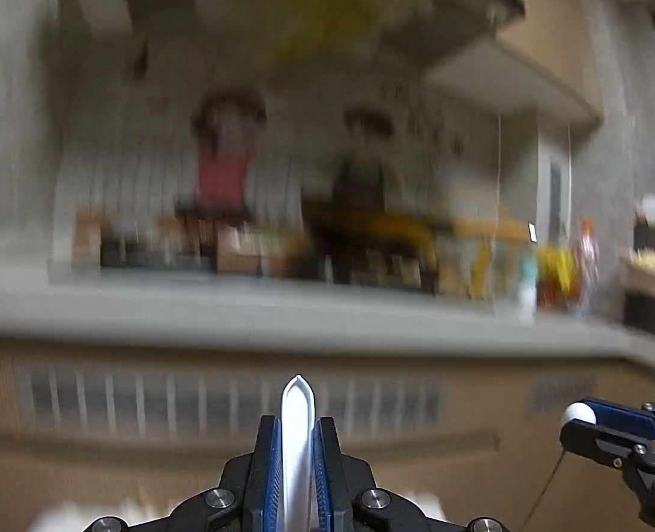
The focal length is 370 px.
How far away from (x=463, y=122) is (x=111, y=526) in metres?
1.323

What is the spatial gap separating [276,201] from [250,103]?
287mm

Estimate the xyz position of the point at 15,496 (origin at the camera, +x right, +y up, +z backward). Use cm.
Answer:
(-43.3, -30.0, -29.3)

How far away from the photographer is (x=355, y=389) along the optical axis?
1.471 ft

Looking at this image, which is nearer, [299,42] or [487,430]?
[487,430]

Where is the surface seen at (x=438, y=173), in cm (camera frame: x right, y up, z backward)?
(35.3, 30.1, -111.5)

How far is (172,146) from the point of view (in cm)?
86.0

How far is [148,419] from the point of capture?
36.3cm

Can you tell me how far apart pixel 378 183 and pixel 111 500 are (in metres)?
0.986

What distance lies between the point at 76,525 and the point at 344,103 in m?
1.127

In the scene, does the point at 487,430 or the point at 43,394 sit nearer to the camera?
the point at 43,394

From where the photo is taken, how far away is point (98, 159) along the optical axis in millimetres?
795

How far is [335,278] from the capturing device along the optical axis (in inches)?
26.67

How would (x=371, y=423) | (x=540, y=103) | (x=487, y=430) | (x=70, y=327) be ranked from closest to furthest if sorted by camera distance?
(x=70, y=327), (x=371, y=423), (x=487, y=430), (x=540, y=103)

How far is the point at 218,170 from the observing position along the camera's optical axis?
2.965ft

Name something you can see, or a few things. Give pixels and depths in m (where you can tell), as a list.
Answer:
- ball (579,413)
- clear plastic spoon (297,522)
- beige counter ledge (233,318): 0.368 m

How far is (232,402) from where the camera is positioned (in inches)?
15.61

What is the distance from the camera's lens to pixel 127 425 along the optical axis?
0.354 meters
